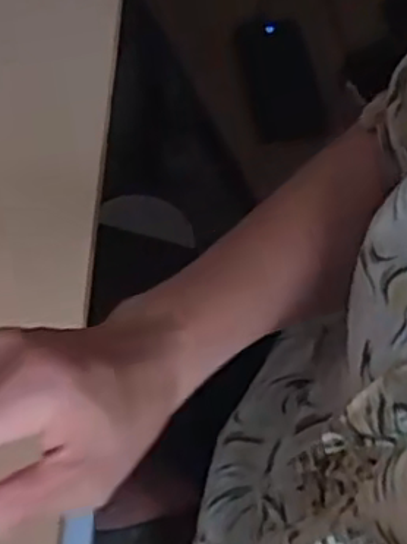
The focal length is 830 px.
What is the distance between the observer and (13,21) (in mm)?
718

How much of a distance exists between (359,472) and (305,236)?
0.406 feet

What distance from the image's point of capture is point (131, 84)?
1.14 m

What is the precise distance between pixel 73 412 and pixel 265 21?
73.5 cm

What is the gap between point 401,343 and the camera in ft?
1.12

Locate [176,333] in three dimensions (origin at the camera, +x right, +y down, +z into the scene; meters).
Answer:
(-0.013, 0.027, 0.380)

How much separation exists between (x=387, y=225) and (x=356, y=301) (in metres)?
0.04

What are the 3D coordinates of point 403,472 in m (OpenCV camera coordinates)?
(0.075, 0.075, 0.327)

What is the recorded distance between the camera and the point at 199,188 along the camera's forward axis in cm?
127.8

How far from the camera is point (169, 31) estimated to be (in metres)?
1.12

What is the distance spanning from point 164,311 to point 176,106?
0.84 m

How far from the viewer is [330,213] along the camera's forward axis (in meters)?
0.44

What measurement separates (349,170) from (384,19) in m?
0.57

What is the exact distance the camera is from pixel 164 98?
3.871 feet

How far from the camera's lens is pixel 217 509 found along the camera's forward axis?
53.2 cm

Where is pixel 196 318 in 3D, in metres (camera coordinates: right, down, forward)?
(-0.004, 0.021, 0.394)

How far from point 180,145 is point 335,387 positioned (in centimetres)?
79.8

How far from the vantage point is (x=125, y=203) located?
122.8 centimetres
